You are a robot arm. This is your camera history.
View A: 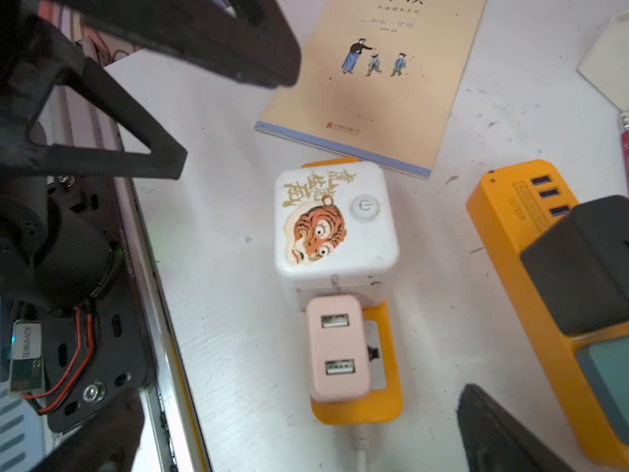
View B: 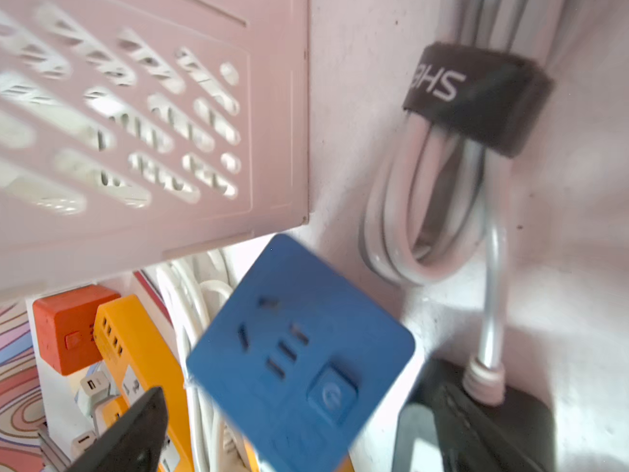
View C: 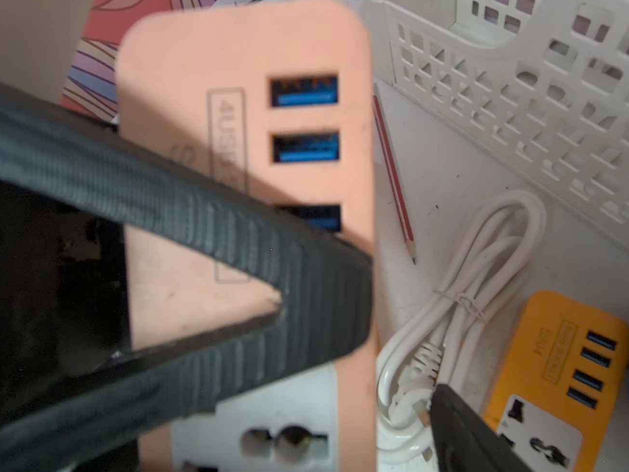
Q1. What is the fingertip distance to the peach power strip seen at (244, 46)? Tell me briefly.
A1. Approximately 89 mm.

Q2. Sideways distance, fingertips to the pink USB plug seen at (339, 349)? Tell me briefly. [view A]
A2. 15 mm right.

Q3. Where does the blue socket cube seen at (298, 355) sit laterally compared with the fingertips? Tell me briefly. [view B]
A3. 2 mm left, approximately.

